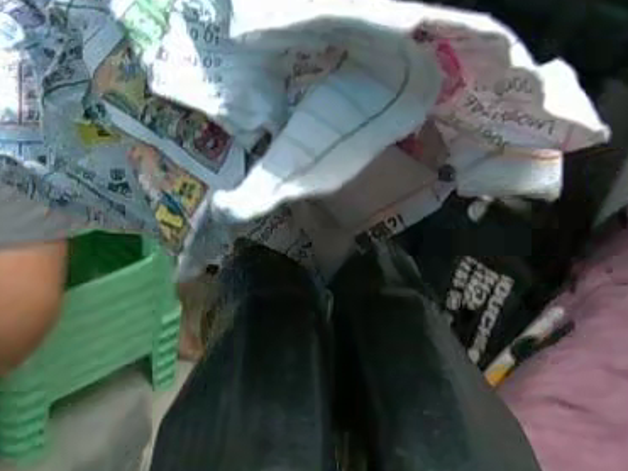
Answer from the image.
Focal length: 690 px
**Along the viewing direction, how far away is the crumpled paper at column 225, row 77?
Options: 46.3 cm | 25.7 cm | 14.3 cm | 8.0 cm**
8.0 cm

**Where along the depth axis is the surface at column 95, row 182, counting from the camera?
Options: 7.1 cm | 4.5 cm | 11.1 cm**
11.1 cm

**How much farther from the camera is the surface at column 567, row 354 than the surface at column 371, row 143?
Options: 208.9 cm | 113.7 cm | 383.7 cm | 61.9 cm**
61.9 cm

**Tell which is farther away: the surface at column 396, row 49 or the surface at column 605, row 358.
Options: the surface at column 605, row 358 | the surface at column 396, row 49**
the surface at column 605, row 358

